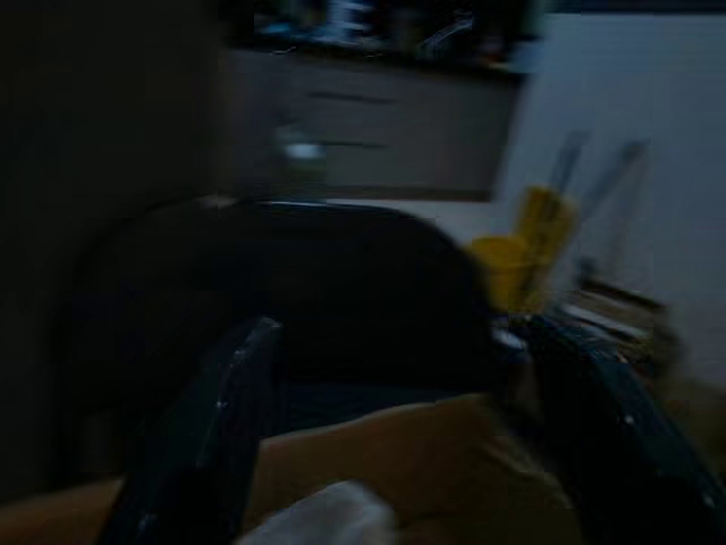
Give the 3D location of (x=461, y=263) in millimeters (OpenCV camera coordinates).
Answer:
(103, -8, 509)

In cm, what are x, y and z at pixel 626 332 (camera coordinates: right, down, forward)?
(58.6, 13.8, 103.7)

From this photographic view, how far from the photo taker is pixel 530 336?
0.104 meters

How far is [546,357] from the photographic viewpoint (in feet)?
0.308

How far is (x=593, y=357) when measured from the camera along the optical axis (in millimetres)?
81

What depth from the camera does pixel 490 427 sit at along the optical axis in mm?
451

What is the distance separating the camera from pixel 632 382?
78 millimetres

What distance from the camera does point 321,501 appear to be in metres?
0.373

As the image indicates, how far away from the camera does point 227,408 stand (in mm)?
73

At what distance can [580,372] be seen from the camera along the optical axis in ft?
0.264

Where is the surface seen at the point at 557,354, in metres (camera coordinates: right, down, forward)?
(0.037, 0.016, 0.090)

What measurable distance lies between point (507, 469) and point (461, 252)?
22.4 cm

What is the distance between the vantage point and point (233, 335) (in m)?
0.095
